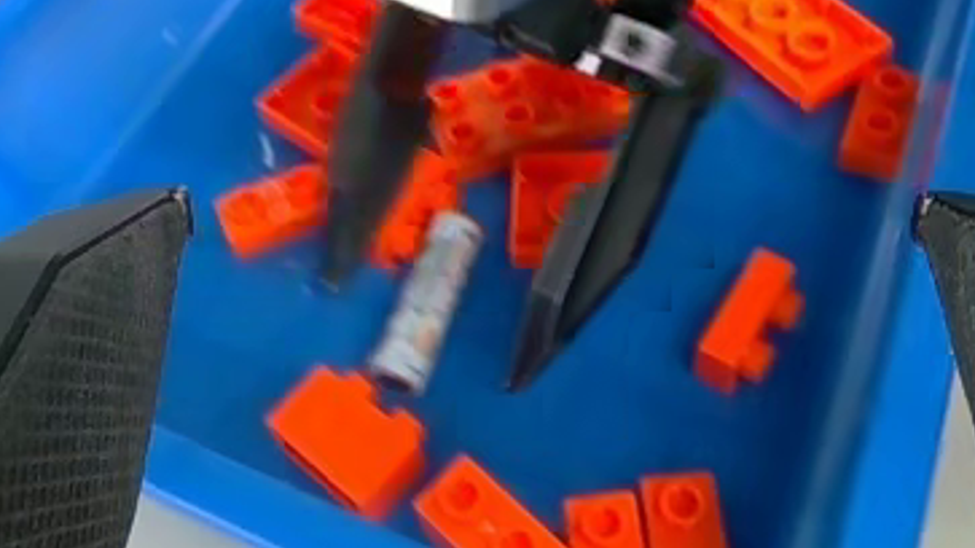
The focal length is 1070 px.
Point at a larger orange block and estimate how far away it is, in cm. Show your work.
Location: (363, 449)
Opposite edges: (297, 391), (409, 487)
Span in pixels = sqrt((409 - 297)**2 + (487 - 391)**2) = 148 px
True span ~ 3.2 cm
Distance = focal length * true span / span in pixels = 1070 * 3.2 / 148 = 23.1 cm
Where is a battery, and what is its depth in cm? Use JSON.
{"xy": [406, 355], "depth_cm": 23.6}
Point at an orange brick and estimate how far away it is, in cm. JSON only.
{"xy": [466, 509], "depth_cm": 21.0}
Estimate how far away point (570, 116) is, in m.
0.27
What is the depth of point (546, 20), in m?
0.21
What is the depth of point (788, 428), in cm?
22.2
